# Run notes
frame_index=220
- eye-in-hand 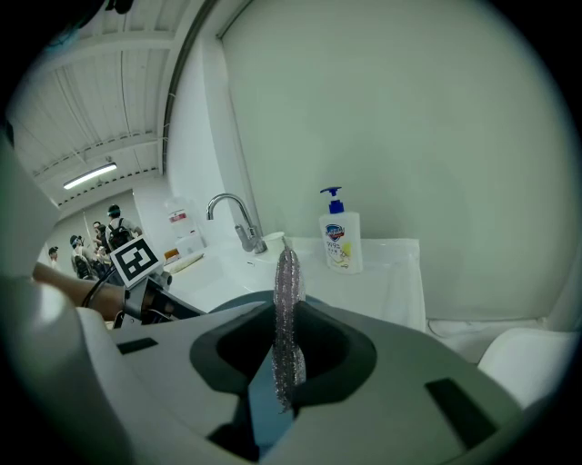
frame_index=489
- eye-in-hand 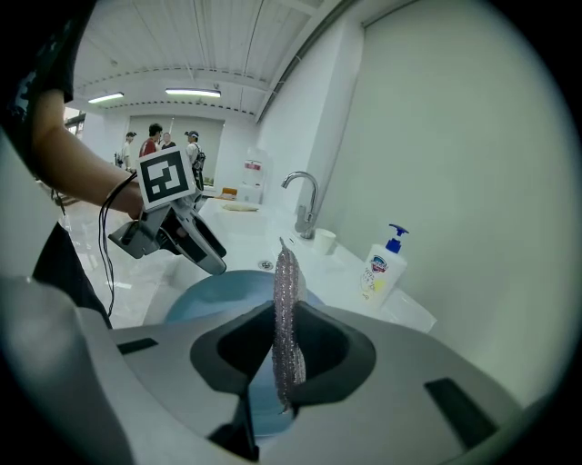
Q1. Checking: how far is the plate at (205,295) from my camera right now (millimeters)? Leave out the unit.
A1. 197

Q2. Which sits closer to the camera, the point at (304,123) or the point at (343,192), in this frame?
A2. point at (343,192)

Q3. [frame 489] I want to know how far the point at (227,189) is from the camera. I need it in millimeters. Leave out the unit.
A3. 3190

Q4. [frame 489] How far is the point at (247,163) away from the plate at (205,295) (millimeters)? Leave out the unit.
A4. 1643

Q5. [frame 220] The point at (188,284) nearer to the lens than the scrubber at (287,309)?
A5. Nope

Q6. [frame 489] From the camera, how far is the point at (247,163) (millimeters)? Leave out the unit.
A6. 1502

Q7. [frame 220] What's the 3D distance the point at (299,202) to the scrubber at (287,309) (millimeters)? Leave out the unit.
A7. 529

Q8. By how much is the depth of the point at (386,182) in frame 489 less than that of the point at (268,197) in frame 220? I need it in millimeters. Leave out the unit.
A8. 251

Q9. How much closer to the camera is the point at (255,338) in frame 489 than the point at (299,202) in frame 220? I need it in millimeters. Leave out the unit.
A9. 509

